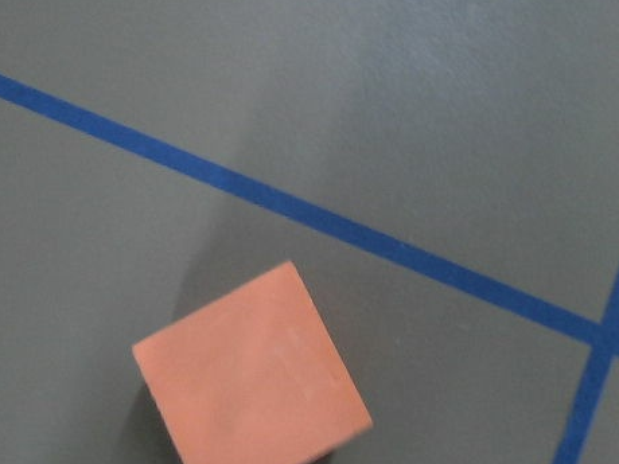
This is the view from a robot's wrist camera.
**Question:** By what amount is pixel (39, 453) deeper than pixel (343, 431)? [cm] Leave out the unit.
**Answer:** 7.1

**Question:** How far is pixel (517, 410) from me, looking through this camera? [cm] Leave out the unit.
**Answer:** 27.7

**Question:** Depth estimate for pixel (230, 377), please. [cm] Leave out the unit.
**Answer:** 20.6

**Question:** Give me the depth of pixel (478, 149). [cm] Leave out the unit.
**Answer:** 28.7

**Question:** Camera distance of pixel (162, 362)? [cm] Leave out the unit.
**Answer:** 20.6

